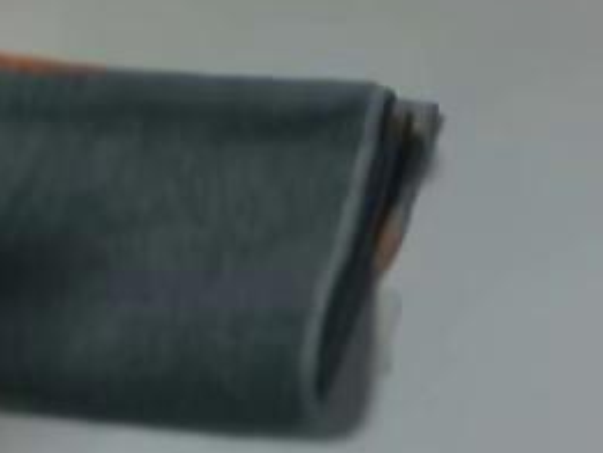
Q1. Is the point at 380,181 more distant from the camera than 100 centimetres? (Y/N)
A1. N

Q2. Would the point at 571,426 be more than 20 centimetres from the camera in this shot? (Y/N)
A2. Y

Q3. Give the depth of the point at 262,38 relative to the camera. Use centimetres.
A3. 66.9

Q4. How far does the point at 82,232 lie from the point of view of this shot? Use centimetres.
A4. 56.0

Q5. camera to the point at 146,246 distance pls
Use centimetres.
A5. 55.0

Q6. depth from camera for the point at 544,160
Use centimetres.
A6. 59.1

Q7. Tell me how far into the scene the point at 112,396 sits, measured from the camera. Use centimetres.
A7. 50.6

